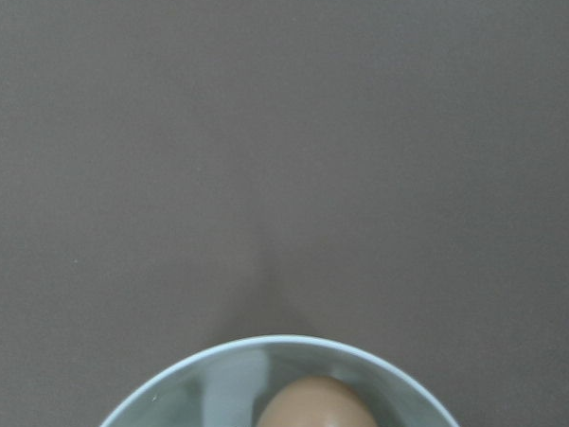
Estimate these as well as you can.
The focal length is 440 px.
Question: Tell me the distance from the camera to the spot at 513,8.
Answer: 19.1 cm

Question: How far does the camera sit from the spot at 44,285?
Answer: 16.7 cm

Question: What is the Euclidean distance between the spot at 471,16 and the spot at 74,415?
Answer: 22.7 cm

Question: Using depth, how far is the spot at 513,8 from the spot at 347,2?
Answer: 7.3 cm

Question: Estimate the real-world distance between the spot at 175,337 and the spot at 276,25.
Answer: 13.3 cm

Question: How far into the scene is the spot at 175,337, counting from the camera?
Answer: 16.8 cm

